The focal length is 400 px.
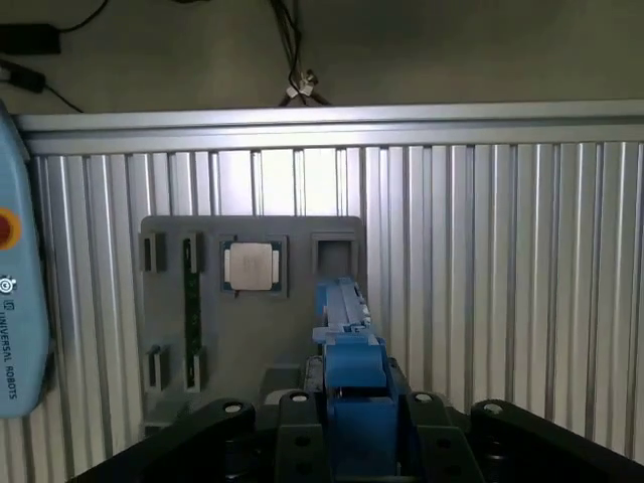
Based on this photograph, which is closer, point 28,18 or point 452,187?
point 452,187

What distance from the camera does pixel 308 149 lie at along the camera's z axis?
365 mm

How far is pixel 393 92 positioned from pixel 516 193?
2.840 feet

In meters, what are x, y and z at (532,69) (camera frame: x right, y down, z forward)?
(0.611, -0.509, 1.132)

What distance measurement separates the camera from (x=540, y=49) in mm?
1127

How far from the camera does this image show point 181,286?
13.43 inches

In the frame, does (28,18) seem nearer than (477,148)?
No

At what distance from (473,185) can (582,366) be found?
205 mm

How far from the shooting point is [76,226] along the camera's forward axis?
14.55 inches

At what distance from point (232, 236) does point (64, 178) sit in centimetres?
17.0

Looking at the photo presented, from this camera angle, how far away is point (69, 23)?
3.780 feet

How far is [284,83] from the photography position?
45.37 inches

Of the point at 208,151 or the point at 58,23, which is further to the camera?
the point at 58,23

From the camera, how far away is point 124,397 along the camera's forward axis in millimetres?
383

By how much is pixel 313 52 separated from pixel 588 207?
0.965m

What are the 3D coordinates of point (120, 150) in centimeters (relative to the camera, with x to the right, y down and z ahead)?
(-18.6, -8.9, 36.4)

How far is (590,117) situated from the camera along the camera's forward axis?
36.1 centimetres

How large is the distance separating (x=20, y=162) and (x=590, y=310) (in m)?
0.533

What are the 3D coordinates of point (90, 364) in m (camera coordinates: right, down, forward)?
(-0.224, 0.115, 0.380)

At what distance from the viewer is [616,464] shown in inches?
3.15

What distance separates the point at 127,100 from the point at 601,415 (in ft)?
4.283
